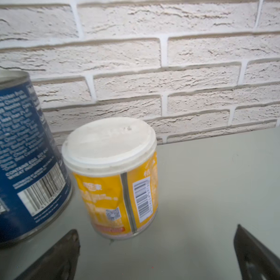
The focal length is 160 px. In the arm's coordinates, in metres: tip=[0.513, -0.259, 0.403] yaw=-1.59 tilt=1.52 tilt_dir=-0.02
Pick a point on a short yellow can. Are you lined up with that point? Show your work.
Short yellow can: at (114, 176)
Where the gripper would land, going straight down: (158, 268)
Offset right in the image ≈ -0.024 m
Offset up in the image ≈ 0.019 m
Image right, in the arm's axes = (cos(yaw), sin(yaw)) = (cos(-1.59), sin(-1.59)) = (-0.019, -1.000)
Image up, in the arm's axes = (-sin(yaw), cos(yaw)) = (1.000, -0.019)
Move = offset right * image right + offset up * image up = -0.024 * (-0.019, -1.000) + 0.019 * (1.000, -0.019) = (0.019, 0.024) m
New position = tip + move = (0.513, -0.259) + (0.019, 0.024) = (0.532, -0.235) m
Distance to move = sqrt(0.019^2 + 0.024^2) = 0.031 m
Lined up (within 0.02 m)? 0.031 >= 0.02, so no
